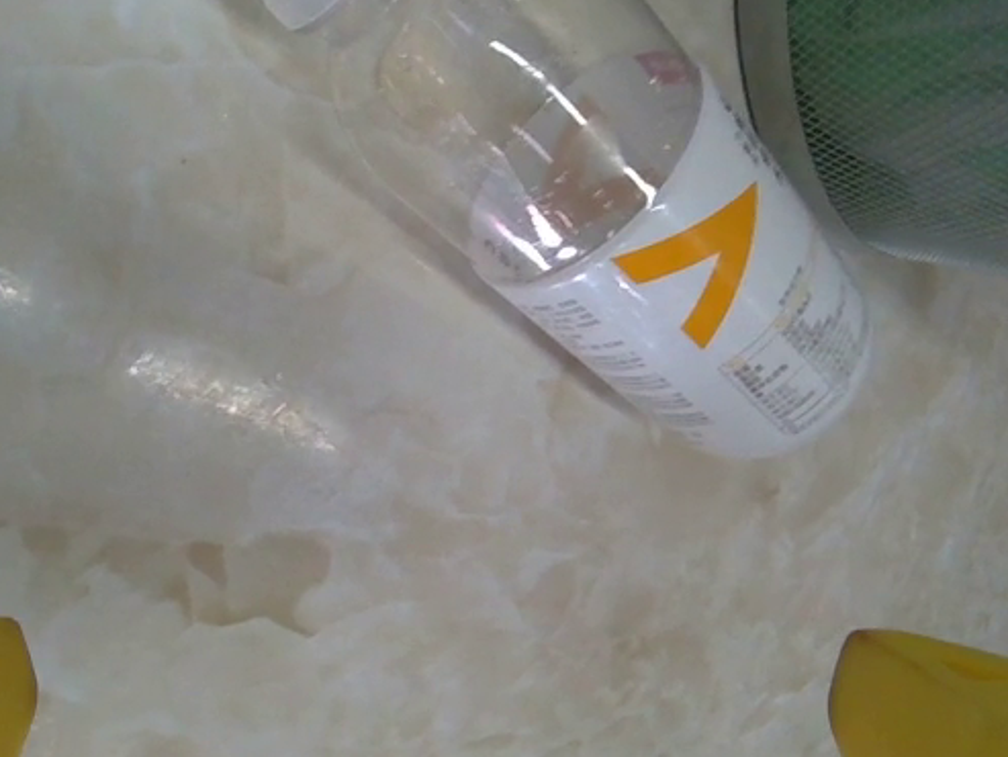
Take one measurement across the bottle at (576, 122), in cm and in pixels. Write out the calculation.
Real size ≈ 6.2 cm
Edge pixels: (443, 234), (674, 41)
Size in the image = √((674 − 443)² + (234 − 41)²) = 301 px
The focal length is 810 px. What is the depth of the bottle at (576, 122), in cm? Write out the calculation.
Depth = focal length × real size / size in the image = 810 × 6.2 / 301 = 16.7 cm
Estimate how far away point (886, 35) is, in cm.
21.8
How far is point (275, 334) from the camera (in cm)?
18.9
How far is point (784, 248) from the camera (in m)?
0.178
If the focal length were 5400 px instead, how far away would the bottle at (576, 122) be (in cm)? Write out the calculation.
Depth = focal length × real size / size in the image = 5400 × 6.2 / 301 = 111.2 cm
